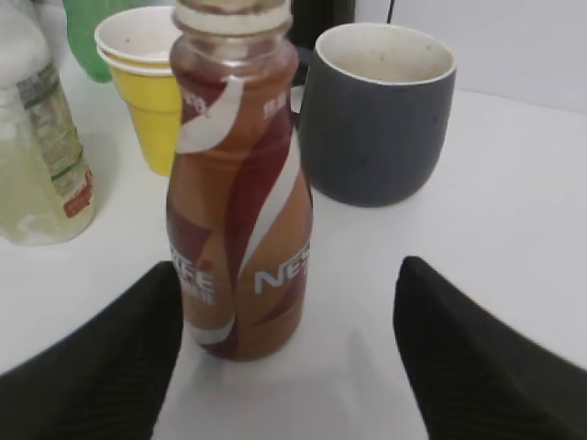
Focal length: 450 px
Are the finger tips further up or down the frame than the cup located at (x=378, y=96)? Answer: down
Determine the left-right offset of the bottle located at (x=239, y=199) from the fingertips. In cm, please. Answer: left: 1.5
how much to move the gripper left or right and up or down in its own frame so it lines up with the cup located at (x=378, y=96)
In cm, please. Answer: right: 4.6, up: 2.9
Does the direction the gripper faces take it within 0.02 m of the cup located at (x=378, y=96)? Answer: no
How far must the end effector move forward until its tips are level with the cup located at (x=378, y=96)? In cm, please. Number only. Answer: 12.5
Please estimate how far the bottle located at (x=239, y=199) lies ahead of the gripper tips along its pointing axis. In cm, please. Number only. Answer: 2.8
